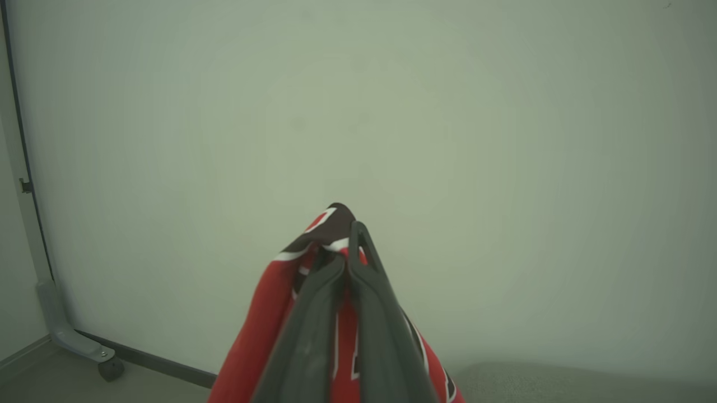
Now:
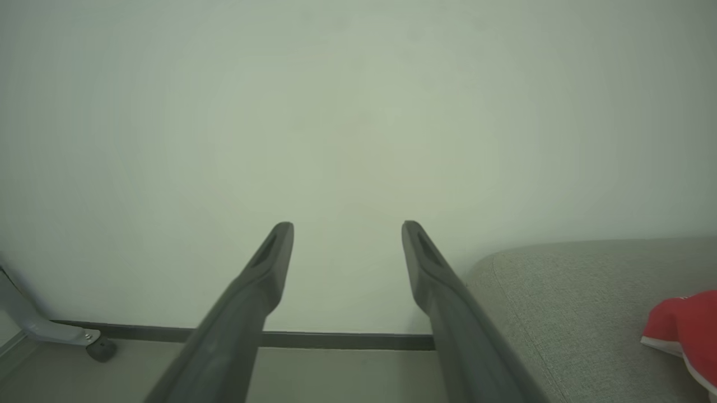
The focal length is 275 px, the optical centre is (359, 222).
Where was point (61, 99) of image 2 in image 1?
[152, 162]
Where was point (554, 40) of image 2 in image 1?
[546, 194]
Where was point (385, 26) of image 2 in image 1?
[410, 163]
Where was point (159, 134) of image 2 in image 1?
[220, 203]
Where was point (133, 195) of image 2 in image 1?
[184, 243]
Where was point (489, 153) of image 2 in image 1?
[486, 271]
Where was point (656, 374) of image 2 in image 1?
out of view
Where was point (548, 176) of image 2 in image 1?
[538, 300]
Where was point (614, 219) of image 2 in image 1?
[601, 350]
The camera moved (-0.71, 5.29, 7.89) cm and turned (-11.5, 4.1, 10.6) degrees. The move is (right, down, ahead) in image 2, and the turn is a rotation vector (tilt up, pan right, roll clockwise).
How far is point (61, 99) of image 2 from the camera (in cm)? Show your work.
Same point in image 1: (152, 162)
Lens distortion: too large to triangulate
Depth by eye: about 40.8 cm
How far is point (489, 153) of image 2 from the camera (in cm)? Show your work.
Same point in image 1: (486, 271)
Lens distortion: small
With the camera's turn undone = (486, 271) rotated by (11.5, -4.1, -10.6) degrees = (464, 194)
Shift in y = 194 - 153 = 41 px
Pixels from centre = 194 - 222 = -28 px
Depth = (focal length * move down - pixels from centre * move ahead) / shift = (275 * 5.29 - (-28) * 7.89) / 41 = (1454.75 - (-220.92)) / 41 = 1675.67 / 41 = 40.9 cm
